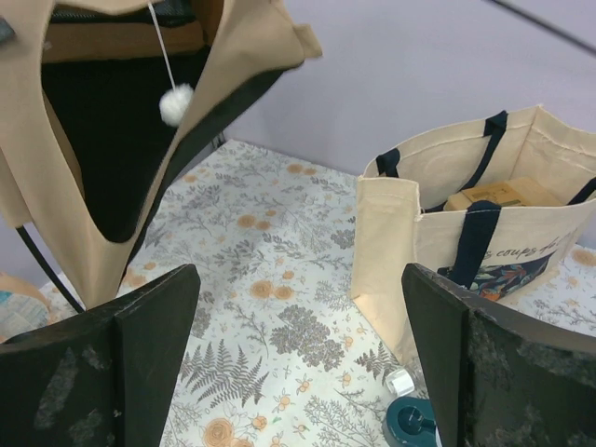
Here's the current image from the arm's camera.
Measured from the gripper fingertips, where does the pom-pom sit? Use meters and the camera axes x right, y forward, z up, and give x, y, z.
(-0.124, 0.209, 0.142)
